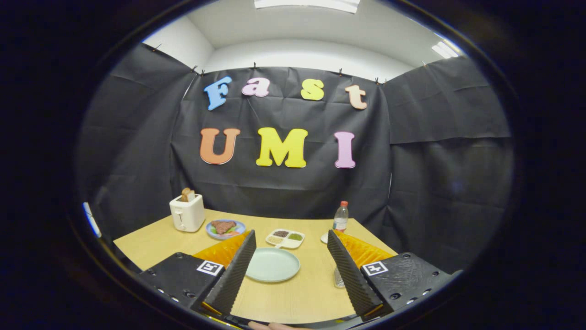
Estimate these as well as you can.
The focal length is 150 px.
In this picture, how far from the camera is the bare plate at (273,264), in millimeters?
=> The bare plate at (273,264) sits about 397 millimeters away.
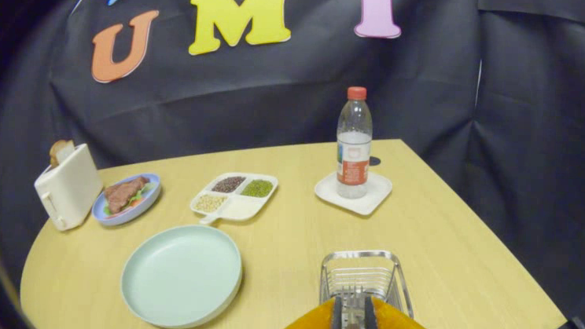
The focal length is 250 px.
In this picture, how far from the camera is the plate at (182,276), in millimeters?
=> The plate at (182,276) sits about 315 millimeters away.
